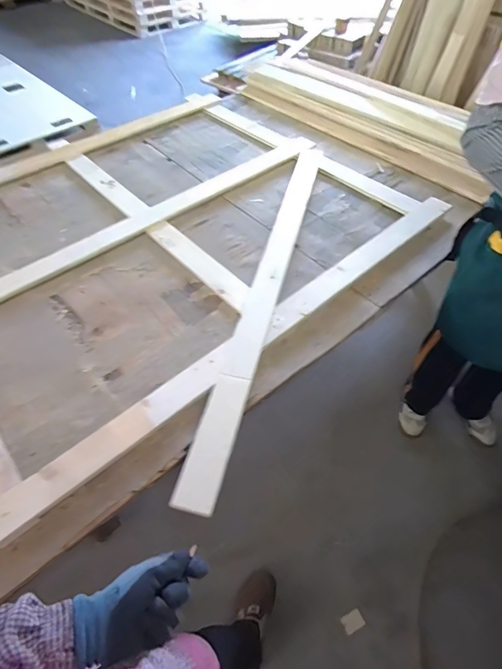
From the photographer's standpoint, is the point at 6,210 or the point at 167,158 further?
the point at 167,158

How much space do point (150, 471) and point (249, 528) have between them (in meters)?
0.75

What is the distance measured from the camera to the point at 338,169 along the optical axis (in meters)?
1.34

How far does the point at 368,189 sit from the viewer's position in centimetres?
133.0

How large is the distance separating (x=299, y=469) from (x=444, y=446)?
51.8 centimetres

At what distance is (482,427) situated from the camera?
137.8 cm

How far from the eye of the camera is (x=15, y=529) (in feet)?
2.15

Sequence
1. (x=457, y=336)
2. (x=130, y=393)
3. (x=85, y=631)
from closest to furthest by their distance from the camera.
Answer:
(x=85, y=631) → (x=130, y=393) → (x=457, y=336)

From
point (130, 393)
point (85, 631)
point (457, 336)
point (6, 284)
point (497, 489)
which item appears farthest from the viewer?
point (497, 489)

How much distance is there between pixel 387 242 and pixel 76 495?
0.95 metres

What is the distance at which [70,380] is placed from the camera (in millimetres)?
858

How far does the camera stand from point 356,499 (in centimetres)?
134.7

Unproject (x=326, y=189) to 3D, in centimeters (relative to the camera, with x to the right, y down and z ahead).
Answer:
(25.1, -48.2, 129.8)

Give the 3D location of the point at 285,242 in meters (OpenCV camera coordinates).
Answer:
(0.097, -0.260, 1.103)

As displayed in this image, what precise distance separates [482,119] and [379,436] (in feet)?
3.44

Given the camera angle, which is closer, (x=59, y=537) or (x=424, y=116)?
(x=59, y=537)

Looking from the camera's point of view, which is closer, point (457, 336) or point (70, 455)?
point (70, 455)

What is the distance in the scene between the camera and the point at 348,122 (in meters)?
1.52

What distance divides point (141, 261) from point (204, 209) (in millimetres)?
288

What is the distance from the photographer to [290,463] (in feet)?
4.78

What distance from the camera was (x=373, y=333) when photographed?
1.46m

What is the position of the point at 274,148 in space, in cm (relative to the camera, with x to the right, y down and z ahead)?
(8.6, -67.6, 141.9)

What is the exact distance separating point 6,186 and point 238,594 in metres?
1.48
